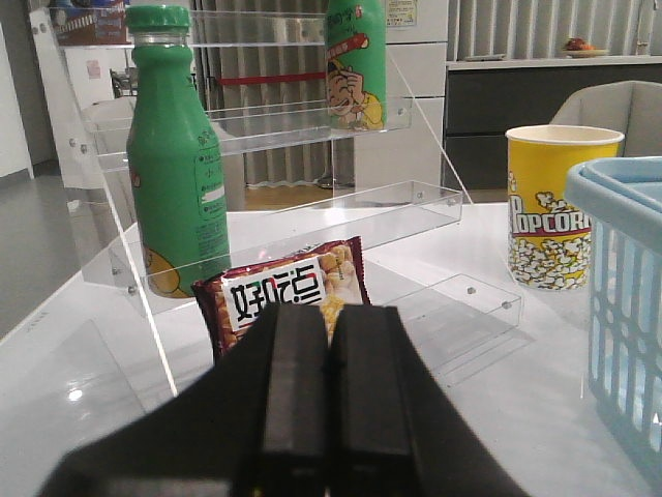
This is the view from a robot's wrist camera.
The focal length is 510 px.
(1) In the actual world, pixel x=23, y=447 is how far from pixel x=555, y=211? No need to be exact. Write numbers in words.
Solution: five hundred thirty-eight millimetres
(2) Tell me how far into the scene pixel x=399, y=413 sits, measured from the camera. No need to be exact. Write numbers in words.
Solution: seventy-seven millimetres
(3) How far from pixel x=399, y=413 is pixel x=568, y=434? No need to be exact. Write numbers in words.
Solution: three hundred sixty-four millimetres
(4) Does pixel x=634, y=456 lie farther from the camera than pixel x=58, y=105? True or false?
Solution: false
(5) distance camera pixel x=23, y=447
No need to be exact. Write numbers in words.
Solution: three hundred eighty millimetres
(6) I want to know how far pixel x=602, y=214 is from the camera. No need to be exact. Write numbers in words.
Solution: three hundred ten millimetres
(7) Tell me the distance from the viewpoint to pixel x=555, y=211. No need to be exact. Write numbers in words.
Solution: five hundred fifty-seven millimetres
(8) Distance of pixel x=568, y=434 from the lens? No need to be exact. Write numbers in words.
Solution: three hundred seventy-seven millimetres
